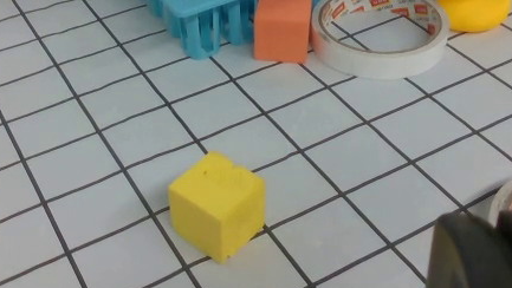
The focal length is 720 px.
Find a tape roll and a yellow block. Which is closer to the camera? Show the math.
Tape roll: pixel (352, 60), depth: about 47.5 cm
Yellow block: pixel (218, 196), depth: about 34.6 cm
Comparison: 34.6 < 47.5
Closer to the camera: yellow block
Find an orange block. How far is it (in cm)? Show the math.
Pixel: (284, 11)
Edges: (254, 23), (309, 28)
Size in pixels = sqrt((309 - 254)^2 + (28 - 23)^2) = 55 px
Physical size: about 3.7 cm
Distance from the camera = focal length * physical size / size in pixels = 720 * 3.7 / 55 = 48.4 cm
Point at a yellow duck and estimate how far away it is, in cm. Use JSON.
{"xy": [475, 7], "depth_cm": 50.3}
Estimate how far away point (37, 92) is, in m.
0.478
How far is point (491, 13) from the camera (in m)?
0.505
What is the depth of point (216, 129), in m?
0.440
